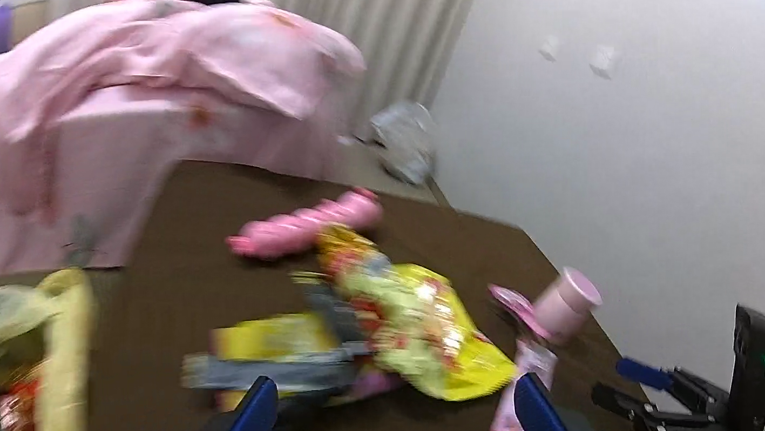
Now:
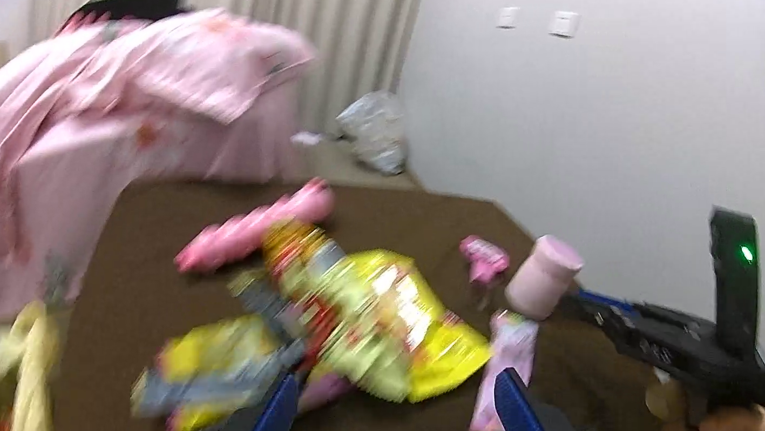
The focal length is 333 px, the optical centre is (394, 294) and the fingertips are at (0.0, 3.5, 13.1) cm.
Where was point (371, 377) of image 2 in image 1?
[416, 378]
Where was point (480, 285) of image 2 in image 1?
[508, 309]
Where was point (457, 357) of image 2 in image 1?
[486, 369]
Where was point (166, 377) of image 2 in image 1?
[221, 358]
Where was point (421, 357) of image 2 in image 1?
[455, 365]
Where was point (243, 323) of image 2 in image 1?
[301, 315]
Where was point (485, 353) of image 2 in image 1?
[511, 370]
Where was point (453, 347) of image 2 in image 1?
[481, 361]
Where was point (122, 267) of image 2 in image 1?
[173, 244]
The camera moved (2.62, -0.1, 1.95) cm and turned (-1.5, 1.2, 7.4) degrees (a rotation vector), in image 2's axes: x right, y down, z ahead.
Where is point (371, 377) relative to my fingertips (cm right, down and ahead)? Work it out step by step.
Same point in image 1: (416, 378)
Lens distortion: small
Corrected for the turn = (416, 378) rotated by (1.5, -1.2, -7.4) degrees = (419, 366)
Disparity in x = 419 - 371 = 48 px
Pixels from centre = 419 - 394 = 25 px
Depth = (focal length * move right - pixels from centre * move ahead) / disparity = (333 * 2.62 - 25 * 1.95) / 48 = (872.46 - 48.75) / 48 = 823.71 / 48 = 17.2 cm
Right of the camera = (x - centre x) * depth / focal length = (371 - 394) * 17.2 / 333 = -1.2 cm
Down from the camera = (y - centre y) * depth / focal length = (377 - 294) * 17.2 / 333 = 4.3 cm
From the fingertips = (right, down, depth) - fingertips = (-1.2, 4.3, 17.2) - (0.0, 3.5, 13.1) = (-1.2, 0.8, 4.1) cm
Between the fingers? no
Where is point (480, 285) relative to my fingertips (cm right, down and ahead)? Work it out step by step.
Same point in image 1: (508, 309)
Lens distortion: too large to triangulate
Estimated depth: about 31.2 cm
Right of the camera: about 8.3 cm
Down from the camera: about -0.8 cm
From the fingertips = (right, down, depth) - fingertips = (8.3, -0.8, 31.2) - (0.0, 3.5, 13.1) = (8.3, -4.3, 18.1) cm
Between the fingers? no
